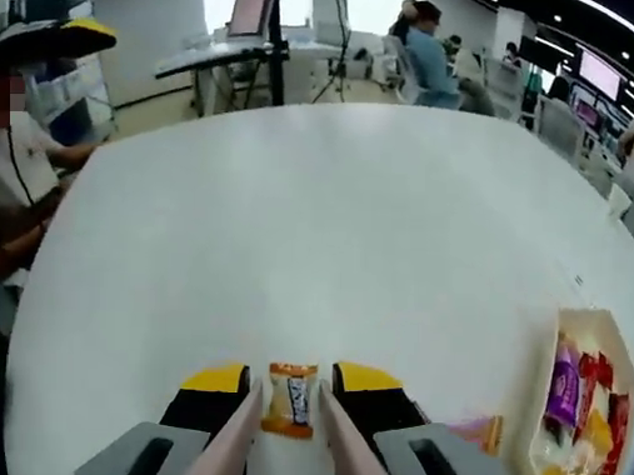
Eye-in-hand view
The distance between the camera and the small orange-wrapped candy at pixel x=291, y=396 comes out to 121mm.
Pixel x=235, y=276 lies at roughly 180mm from the camera.
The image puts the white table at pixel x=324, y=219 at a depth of 228mm.
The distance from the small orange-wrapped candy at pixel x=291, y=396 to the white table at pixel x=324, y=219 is 147mm.
